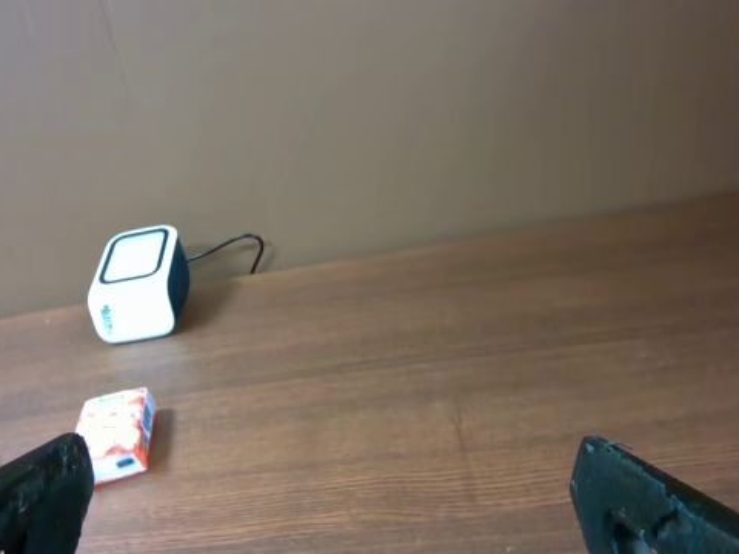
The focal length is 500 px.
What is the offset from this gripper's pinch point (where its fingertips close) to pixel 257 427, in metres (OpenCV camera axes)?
(-0.079, 0.081, 0.284)

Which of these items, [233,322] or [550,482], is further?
[233,322]

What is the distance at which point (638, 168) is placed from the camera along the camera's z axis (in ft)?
2.03

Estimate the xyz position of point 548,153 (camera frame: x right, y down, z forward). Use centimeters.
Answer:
(21.1, -14.7, 60.5)

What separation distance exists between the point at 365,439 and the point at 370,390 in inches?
2.06

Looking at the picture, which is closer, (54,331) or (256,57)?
(256,57)

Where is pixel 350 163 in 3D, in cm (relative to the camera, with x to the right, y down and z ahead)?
(-2.4, -13.5, 59.6)

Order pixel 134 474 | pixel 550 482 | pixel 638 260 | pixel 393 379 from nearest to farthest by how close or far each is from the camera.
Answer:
pixel 550 482
pixel 134 474
pixel 393 379
pixel 638 260

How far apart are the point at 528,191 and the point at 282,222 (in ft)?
1.00

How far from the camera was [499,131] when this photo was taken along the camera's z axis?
1.937 feet

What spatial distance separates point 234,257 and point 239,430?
31.0 centimetres

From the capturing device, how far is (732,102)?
0.59 m

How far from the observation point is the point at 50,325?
1.954ft

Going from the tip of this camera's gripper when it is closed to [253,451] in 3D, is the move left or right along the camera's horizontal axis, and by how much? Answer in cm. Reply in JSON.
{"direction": "left", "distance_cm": 7.7}

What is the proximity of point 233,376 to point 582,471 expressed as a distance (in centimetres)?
38.9

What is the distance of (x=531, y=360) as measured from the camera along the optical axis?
1.325 feet

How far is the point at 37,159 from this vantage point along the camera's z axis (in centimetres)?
57.0

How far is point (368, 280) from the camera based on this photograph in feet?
1.87

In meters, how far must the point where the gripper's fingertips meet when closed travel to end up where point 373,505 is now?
0.23

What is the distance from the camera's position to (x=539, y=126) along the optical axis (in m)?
0.59

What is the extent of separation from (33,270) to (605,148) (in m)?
0.74

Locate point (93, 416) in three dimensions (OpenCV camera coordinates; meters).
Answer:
(-0.213, 0.108, 0.368)

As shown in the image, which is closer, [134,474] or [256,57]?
[134,474]

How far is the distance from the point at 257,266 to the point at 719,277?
497 millimetres

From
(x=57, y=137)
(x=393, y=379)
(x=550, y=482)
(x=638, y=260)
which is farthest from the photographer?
(x=57, y=137)

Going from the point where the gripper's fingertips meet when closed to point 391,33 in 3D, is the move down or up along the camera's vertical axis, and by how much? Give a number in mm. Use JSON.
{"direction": "up", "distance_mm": 296}

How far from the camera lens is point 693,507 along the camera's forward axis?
69 mm
